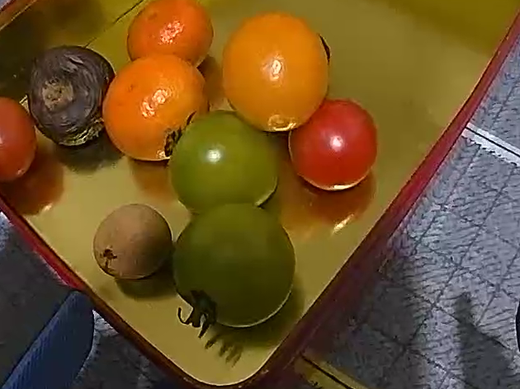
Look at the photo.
Prompt: Looking from the camera, should the label 'the green tomato seen at (224,160) is on the left of the dark wrinkled fruit seen at (68,78)' be rejected?
Response: yes

Prompt: Counting sideways only, which of the green tomato seen at (224,160) or the dark wrinkled fruit seen at (68,78) sits farther from the left side of the frame?
Response: the green tomato

